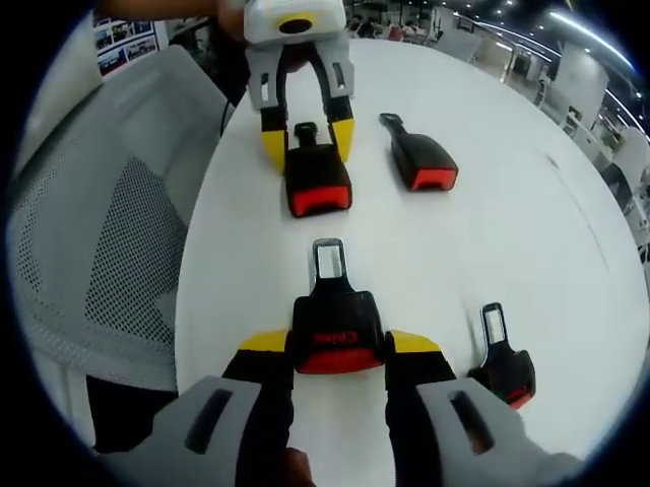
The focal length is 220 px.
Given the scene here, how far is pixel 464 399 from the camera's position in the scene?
47mm

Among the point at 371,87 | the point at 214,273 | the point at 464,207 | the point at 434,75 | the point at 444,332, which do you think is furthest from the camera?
the point at 434,75

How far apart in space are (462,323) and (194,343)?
0.20 m

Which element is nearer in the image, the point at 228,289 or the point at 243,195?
the point at 228,289

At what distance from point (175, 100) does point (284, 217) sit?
33.0 cm

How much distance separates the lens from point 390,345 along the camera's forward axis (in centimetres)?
9.4

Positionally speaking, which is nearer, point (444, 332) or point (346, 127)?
point (444, 332)

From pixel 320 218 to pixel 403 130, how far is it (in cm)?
16.2

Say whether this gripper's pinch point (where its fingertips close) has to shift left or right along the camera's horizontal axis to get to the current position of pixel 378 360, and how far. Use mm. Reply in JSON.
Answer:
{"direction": "right", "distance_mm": 21}

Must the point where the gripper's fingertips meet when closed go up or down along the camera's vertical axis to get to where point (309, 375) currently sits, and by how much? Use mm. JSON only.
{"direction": "down", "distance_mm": 21}

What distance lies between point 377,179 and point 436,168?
61 mm

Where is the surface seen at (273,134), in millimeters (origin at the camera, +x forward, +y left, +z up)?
(165, 50, 95)

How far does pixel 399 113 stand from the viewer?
28.8cm

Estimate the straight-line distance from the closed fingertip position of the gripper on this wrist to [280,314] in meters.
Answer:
0.04

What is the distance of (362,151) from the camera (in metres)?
0.23

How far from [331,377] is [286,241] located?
106 mm

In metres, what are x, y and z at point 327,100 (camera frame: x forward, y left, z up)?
(0.159, 0.003, 0.125)

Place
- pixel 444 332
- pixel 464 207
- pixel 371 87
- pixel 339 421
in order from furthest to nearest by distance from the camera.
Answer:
1. pixel 371 87
2. pixel 464 207
3. pixel 444 332
4. pixel 339 421

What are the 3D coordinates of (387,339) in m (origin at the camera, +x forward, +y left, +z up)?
(0.106, -0.030, -0.051)

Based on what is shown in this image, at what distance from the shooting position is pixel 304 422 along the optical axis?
100 millimetres

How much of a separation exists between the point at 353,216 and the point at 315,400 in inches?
5.67

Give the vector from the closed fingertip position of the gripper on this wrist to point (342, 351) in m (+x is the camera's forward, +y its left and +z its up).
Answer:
(-0.023, -0.002, 0.006)

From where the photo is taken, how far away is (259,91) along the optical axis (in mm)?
142

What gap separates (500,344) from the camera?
0.10 metres

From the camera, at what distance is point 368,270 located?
0.511ft

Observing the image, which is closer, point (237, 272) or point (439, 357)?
point (439, 357)

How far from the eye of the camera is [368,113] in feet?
0.94
